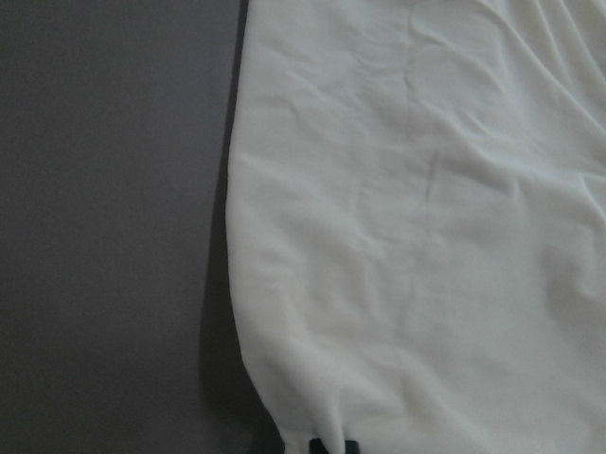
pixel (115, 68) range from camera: 16.3 cm
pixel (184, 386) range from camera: 15.4 cm
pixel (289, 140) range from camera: 18.0 cm
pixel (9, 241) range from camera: 14.1 cm
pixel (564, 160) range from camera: 23.2 cm
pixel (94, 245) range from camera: 15.0 cm
